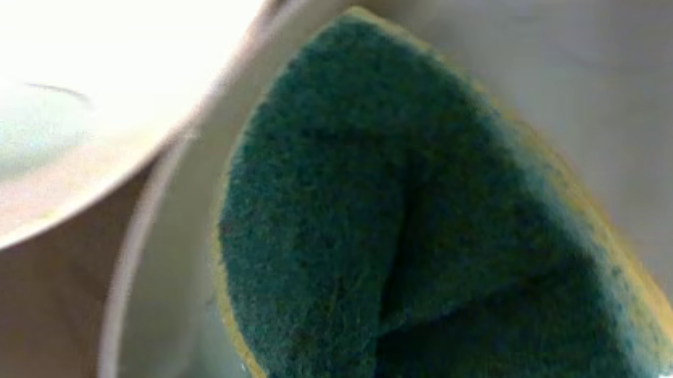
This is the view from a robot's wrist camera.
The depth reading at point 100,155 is 105 millimeters.
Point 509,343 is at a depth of 94 millimeters.
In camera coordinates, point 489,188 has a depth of 92 millimeters.
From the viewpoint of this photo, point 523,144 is 93 millimeters away.
